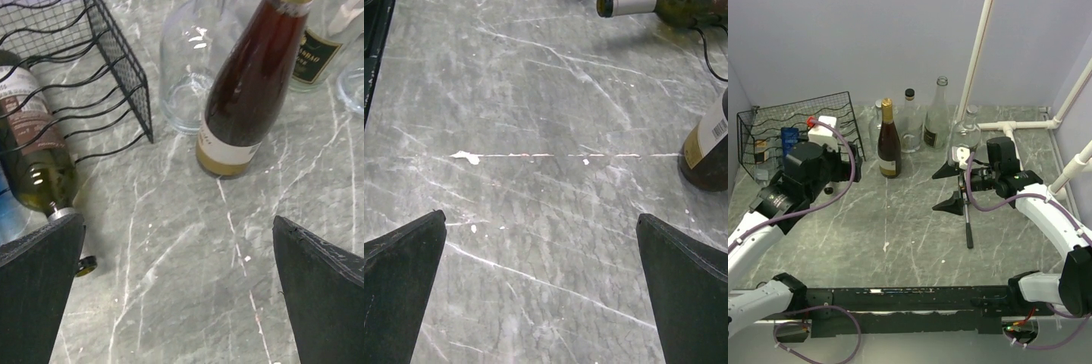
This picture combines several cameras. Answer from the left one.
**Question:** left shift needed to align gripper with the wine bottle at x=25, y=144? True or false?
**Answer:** True

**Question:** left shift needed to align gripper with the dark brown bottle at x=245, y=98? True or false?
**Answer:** False

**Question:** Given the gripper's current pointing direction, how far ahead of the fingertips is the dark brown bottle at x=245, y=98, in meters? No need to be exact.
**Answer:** 0.15 meters

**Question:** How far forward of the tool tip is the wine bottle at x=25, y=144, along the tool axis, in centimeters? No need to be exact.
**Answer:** 16 centimeters

